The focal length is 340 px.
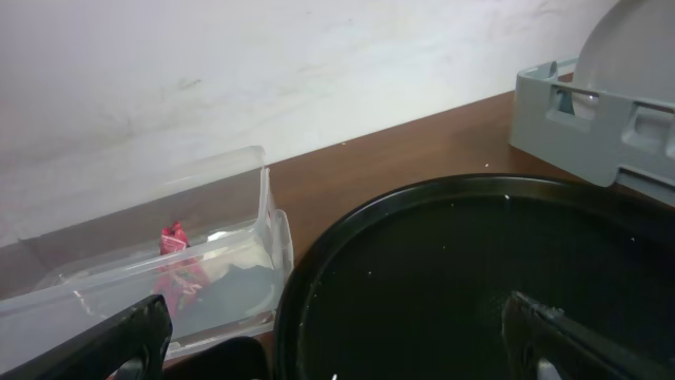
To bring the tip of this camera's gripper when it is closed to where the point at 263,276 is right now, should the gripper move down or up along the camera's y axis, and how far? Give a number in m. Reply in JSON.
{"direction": "down", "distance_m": 0.038}

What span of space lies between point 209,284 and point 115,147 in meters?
0.40

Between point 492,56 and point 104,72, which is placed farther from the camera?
point 492,56

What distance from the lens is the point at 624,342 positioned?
23.6 centimetres

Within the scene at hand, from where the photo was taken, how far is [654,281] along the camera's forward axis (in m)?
0.27

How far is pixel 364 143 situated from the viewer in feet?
2.05

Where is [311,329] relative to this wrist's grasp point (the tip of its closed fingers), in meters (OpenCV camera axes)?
(-0.022, 0.087, 0.202)

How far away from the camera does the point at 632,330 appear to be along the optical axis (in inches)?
9.54

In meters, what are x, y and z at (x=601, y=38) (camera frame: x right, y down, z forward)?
(0.299, -0.173, 0.384)

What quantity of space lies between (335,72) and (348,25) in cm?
7.6

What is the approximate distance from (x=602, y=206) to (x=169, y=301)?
42.1cm

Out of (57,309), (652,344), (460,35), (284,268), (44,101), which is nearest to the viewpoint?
(652,344)

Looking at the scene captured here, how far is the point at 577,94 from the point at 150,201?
1.712 feet

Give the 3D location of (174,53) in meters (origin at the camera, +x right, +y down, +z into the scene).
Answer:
(-0.248, -0.208, 0.515)

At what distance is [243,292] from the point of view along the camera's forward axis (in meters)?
0.29

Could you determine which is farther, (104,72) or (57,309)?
(104,72)

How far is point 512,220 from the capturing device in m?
0.37

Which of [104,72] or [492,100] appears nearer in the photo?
[104,72]

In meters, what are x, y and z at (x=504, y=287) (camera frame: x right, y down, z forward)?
(0.145, 0.084, 0.297)

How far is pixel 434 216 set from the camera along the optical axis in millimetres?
397

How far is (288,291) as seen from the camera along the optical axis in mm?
316

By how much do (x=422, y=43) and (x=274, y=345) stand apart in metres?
0.55

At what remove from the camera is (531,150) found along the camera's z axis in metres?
0.47

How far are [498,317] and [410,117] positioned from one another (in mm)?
465

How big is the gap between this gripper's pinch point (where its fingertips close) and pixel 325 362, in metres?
0.20

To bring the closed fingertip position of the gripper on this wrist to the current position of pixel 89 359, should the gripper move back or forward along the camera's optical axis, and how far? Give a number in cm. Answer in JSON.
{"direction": "back", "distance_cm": 3.0}

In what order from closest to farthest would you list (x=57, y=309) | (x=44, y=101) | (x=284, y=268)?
(x=57, y=309)
(x=284, y=268)
(x=44, y=101)
